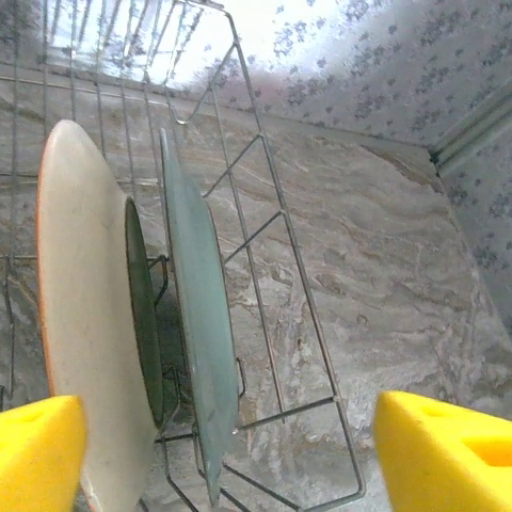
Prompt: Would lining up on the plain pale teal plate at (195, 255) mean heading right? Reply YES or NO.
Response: NO

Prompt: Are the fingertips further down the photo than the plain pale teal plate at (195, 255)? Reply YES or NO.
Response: YES

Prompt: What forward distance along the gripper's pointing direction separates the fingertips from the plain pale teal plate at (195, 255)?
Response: 9.5 cm

